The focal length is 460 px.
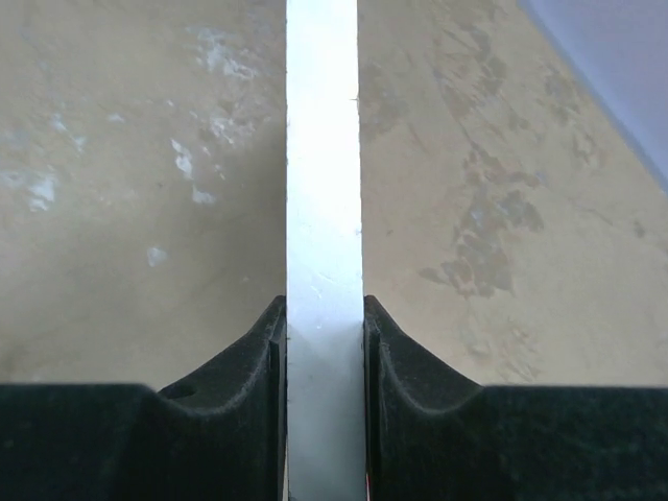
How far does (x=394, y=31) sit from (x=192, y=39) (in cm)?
22.0

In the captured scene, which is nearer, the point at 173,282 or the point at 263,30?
the point at 173,282

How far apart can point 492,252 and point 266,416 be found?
47.3 cm

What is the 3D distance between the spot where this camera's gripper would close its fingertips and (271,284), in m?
0.29

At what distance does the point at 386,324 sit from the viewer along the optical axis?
0.372ft

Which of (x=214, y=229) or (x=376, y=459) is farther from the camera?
(x=214, y=229)

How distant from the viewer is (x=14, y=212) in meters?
0.39

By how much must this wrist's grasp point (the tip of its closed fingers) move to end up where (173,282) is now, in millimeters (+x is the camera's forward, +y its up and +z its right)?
(265, -12, -145)

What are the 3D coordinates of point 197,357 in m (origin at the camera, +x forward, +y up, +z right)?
(0.408, -0.097, -0.124)

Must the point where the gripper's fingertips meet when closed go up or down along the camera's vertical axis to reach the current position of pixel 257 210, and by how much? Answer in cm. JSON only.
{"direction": "up", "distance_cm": 5.7}

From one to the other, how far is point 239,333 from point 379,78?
309mm

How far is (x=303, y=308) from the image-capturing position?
0.12 metres

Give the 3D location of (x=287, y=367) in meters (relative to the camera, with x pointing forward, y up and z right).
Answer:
(0.115, -0.030, -0.012)

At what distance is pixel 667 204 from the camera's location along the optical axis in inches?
23.45

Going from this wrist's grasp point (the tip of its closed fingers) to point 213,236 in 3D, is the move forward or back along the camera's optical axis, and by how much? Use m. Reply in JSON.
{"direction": "forward", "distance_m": 0.281}

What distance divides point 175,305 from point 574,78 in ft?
1.80

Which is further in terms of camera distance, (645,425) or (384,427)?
(384,427)

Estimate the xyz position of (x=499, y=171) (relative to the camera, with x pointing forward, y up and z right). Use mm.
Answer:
(528, 91, 192)

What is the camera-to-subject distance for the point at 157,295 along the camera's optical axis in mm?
409

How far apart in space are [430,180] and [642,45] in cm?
29.8

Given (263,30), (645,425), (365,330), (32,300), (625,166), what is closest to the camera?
(645,425)

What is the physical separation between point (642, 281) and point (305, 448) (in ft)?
1.99

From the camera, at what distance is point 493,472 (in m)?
0.04

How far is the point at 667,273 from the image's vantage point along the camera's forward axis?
0.58m

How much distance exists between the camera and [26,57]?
1.329 feet

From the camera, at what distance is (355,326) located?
118 millimetres

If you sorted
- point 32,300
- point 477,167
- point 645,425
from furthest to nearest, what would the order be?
point 477,167
point 32,300
point 645,425
